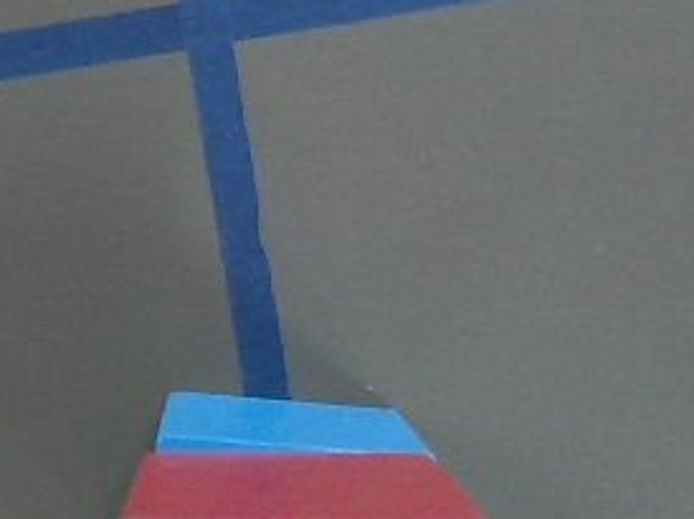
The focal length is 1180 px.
What distance separates point x=51, y=492 from the camera? Give it in cm.

25.4

Is it the case that point x=353, y=474 is closer to the camera than point x=368, y=107?

Yes.

How far away from the viewer does point x=148, y=183 sit? Give it in cm.

25.2

Measure the straight-line distance from point x=148, y=183 to point x=51, y=492. Give it in cm.

7.1

Estimate how far from the lens point x=224, y=411 is. Give it in cm.

23.7

Estimate the camera's range to point x=305, y=188. Give it in cm.

25.6

